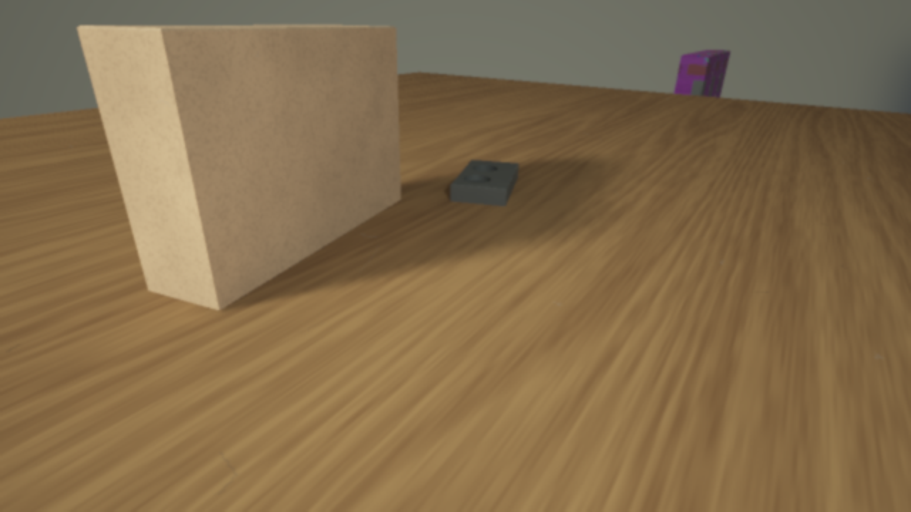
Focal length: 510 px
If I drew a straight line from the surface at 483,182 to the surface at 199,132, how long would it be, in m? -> About 0.192 meters.
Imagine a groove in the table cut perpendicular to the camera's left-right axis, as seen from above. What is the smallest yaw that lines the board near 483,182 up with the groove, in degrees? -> About 13°.
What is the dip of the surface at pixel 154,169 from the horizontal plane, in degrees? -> About 90°.
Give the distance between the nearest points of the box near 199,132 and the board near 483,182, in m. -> About 0.033 meters.
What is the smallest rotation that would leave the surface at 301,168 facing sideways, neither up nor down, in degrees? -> About 0°.
